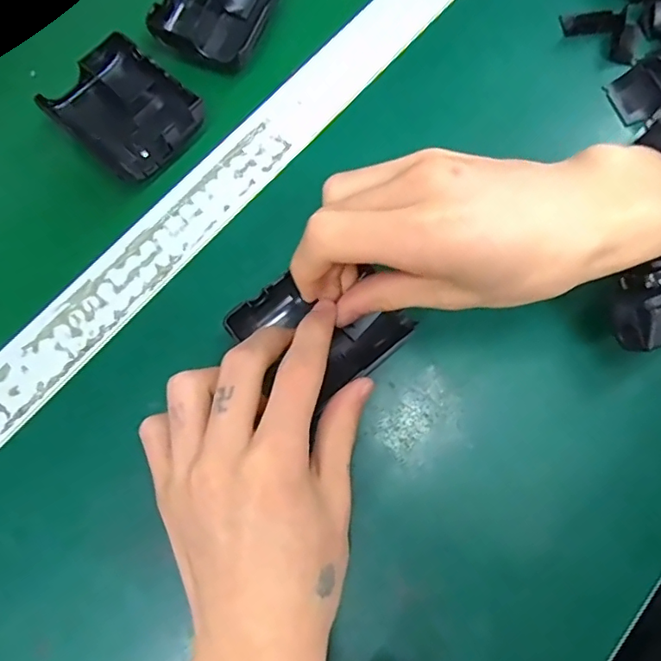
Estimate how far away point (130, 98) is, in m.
0.312
